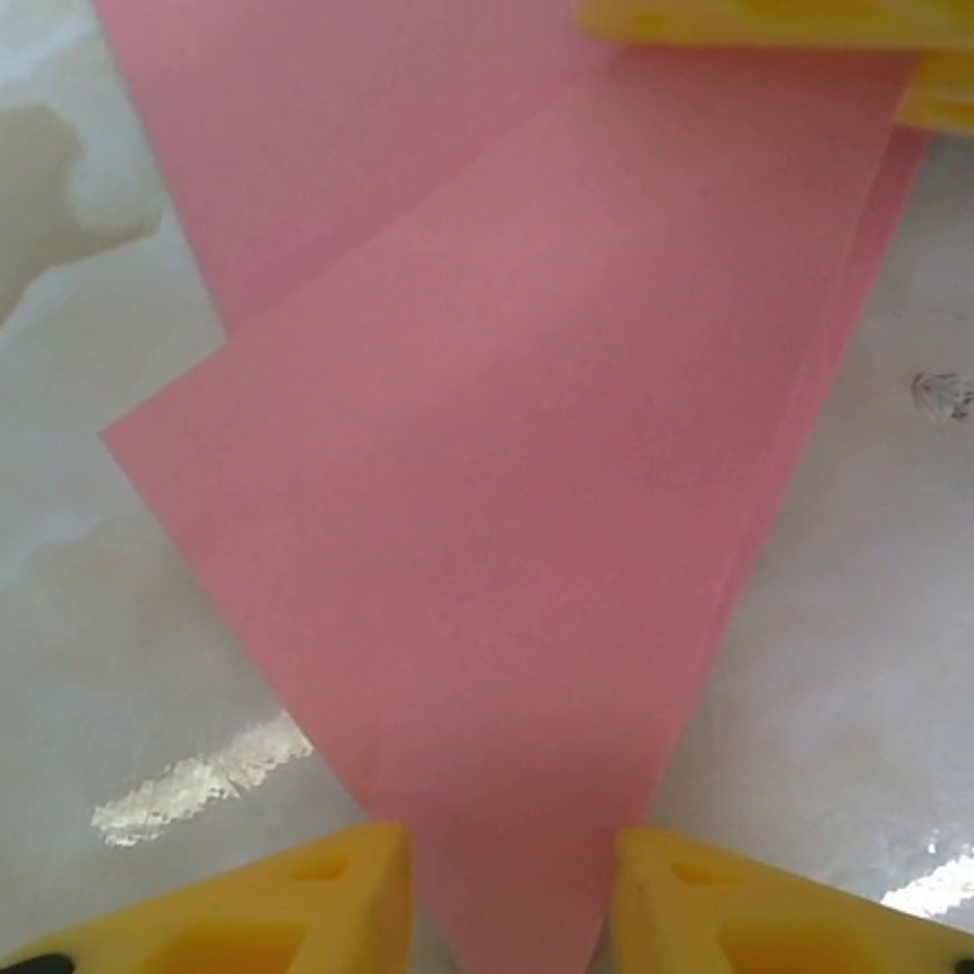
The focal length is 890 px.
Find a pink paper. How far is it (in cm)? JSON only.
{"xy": [467, 488], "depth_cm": 10.9}
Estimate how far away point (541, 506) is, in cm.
10.8
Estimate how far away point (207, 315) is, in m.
0.115
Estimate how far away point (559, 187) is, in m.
0.110
